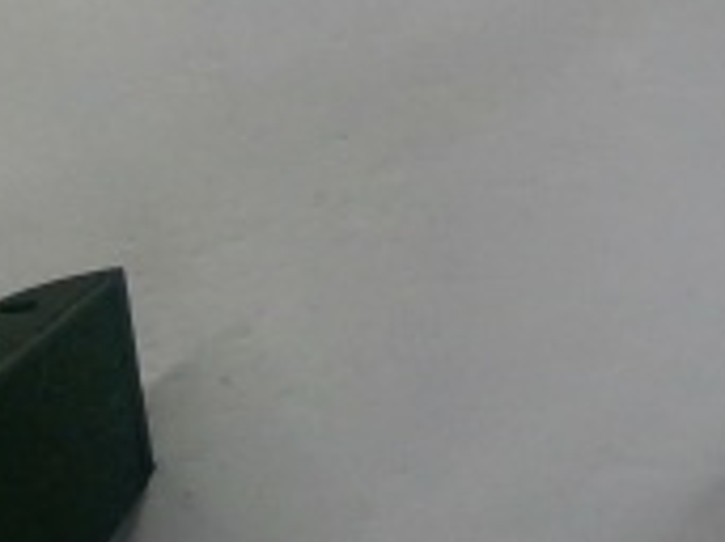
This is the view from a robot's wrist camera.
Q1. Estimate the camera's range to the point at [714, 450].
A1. approx. 0.095 m

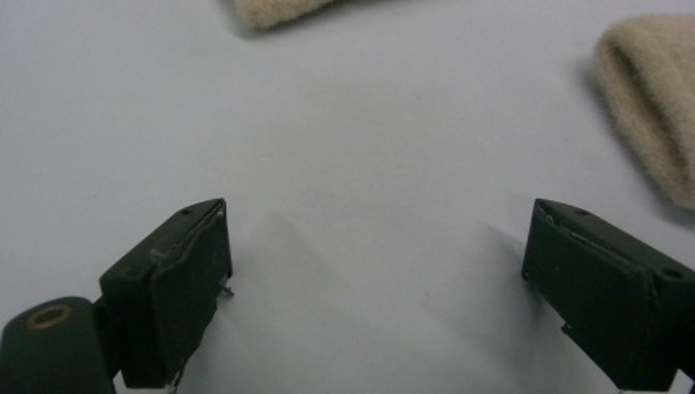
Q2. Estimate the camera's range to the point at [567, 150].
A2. approx. 0.124 m

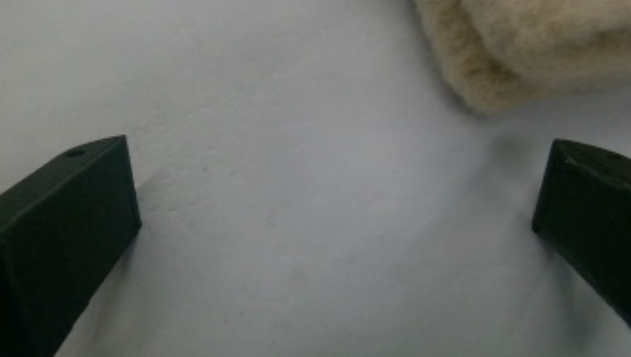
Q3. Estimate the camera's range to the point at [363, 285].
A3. approx. 0.092 m

